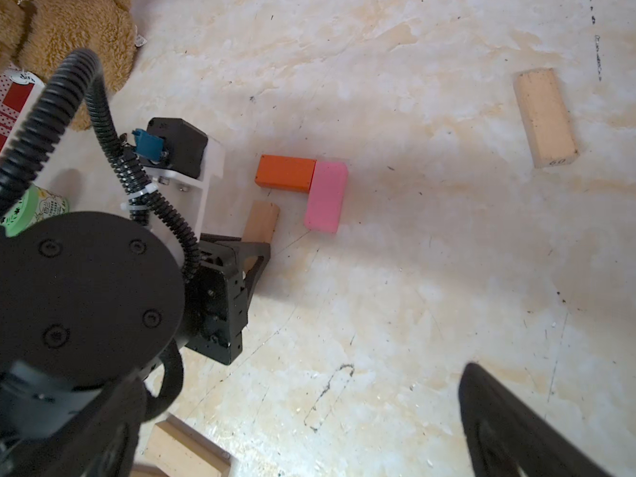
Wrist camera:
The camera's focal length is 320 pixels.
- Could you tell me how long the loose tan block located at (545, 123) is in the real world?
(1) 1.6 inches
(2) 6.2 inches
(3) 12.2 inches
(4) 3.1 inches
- (4)
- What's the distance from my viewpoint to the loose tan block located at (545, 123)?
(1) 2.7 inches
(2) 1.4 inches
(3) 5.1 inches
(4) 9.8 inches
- (4)
